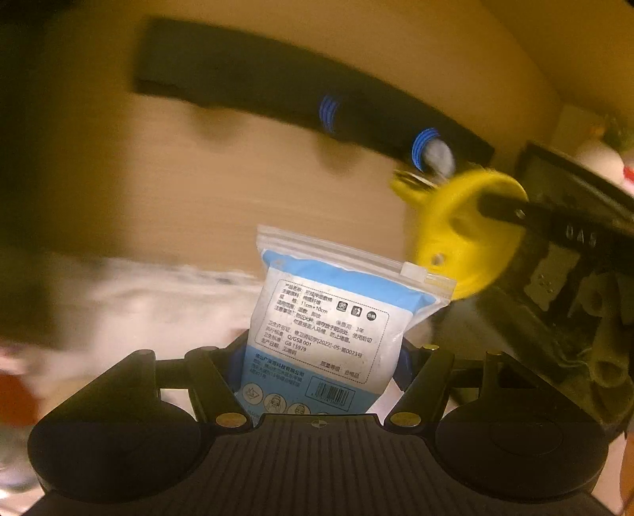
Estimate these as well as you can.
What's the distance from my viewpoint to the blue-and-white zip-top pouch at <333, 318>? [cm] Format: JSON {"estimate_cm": 11.2}
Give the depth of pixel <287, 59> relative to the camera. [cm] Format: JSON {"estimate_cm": 23.9}
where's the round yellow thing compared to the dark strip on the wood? it's below the right end of the dark strip.
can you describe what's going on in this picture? a dark gripper at the bottom of the view is facing a printed plastic packet standing upright between its jaws. behind it is a light wood-look surface with a dark strip across it, and a round yellow object sits off to the right. the left side is blurry, with something pale and soft-looking there.
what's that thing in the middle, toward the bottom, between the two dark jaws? it's a plastic zip-top packet with a label covered in chinese text and a barcode.
